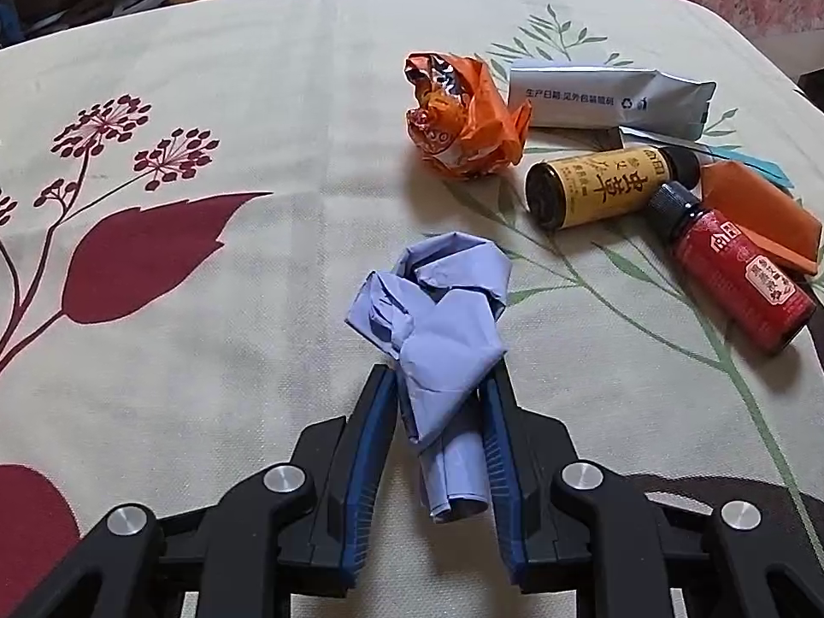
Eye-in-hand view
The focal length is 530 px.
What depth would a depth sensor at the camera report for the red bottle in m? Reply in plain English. The distance from the camera to the red bottle comes out to 0.140 meters.
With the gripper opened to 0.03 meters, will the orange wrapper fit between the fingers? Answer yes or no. no
